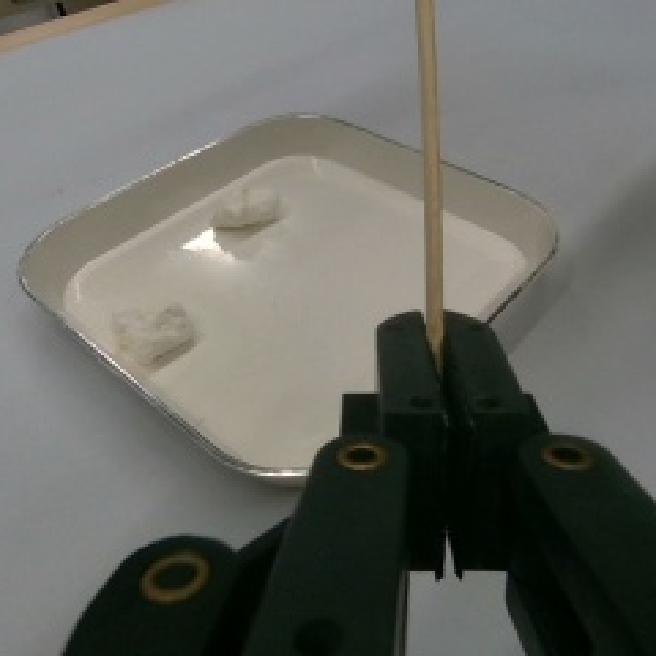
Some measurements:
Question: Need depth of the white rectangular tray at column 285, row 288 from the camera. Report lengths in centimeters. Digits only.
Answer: 21.6

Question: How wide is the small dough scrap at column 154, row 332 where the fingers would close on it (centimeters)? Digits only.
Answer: 1.7

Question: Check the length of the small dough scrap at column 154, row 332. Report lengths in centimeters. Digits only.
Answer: 2.4

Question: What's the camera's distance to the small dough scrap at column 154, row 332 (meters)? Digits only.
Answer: 0.187

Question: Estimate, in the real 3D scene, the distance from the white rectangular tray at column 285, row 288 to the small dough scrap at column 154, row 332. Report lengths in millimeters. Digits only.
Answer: 50

